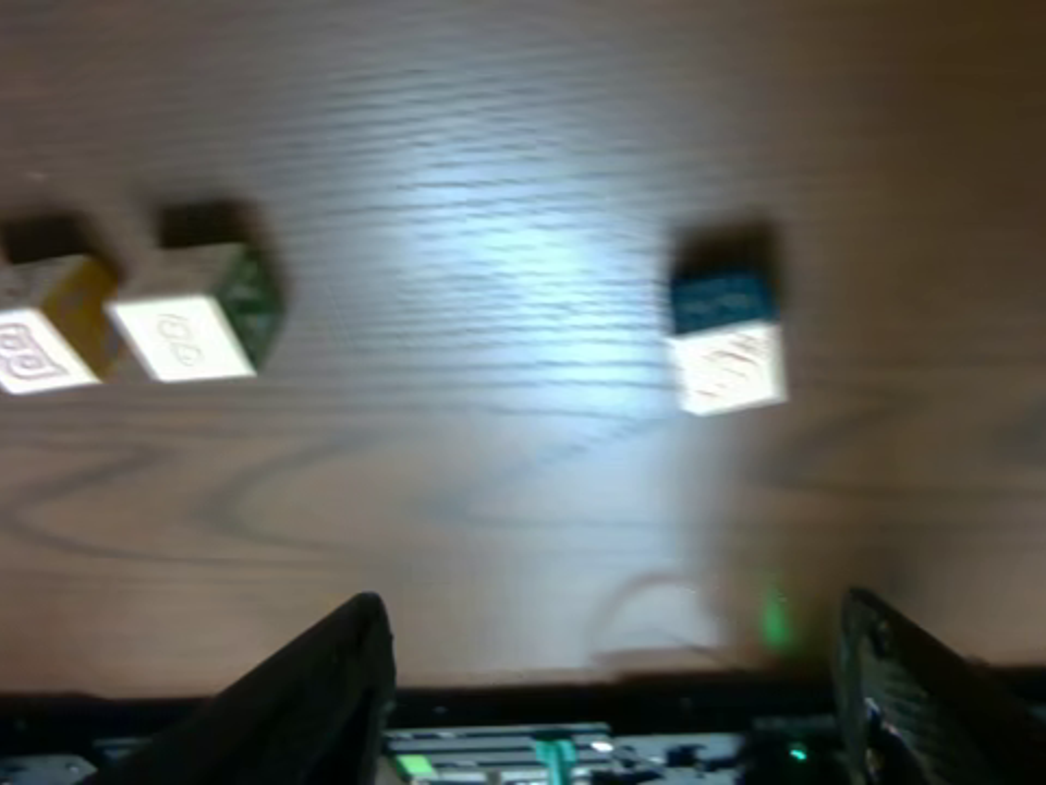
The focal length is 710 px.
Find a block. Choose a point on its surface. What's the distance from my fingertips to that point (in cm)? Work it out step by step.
Where the fingertips would meet: pixel (597, 649), depth ≈ 9.5 cm
Block: pixel (197, 308), depth ≈ 19.4 cm
Ahead = object depth − fingertip depth = 19.4 − 9.5 = 9.9 cm
Right of the fingertips ≈ -11.1 cm
Down from the fingertips ≈ -5.7 cm
Distance = √(ahead² + right² + down²) = √(9.9² + (-11.1)² + (-5.7)²) = 15.9 cm
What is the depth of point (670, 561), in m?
0.32
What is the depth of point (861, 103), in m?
0.19
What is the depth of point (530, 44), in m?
0.18
